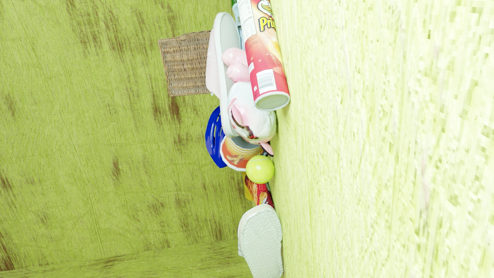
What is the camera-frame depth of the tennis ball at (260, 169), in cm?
80.4
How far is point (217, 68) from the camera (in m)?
0.750
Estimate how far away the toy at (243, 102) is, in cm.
67.6
